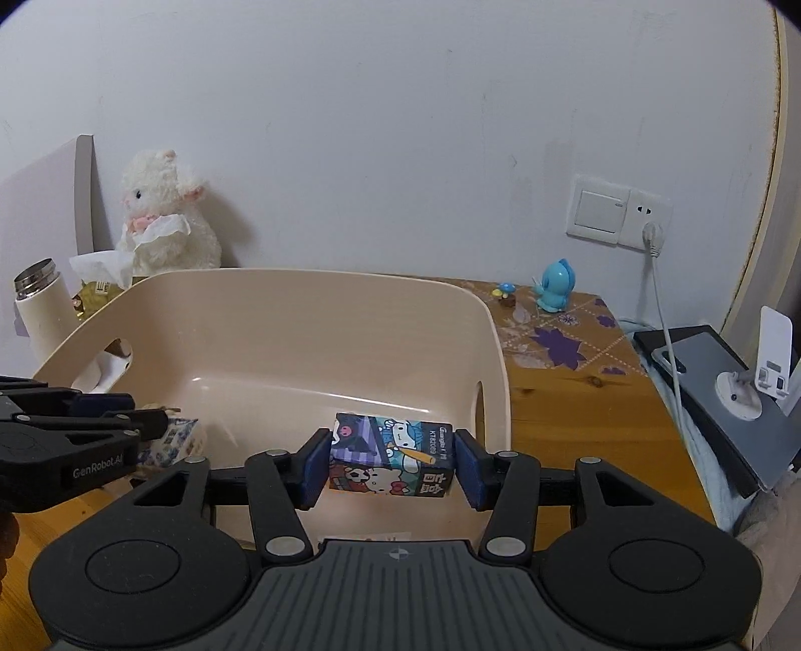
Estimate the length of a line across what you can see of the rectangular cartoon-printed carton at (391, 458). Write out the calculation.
Physical size ≈ 2.8 cm
Edge pixels: (389, 494), (395, 419)
Size in pixels = √((395 − 389)² + (494 − 419)²) = 75 px
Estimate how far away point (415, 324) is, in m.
0.278
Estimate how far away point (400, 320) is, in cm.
28.0
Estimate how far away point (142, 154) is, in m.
0.363
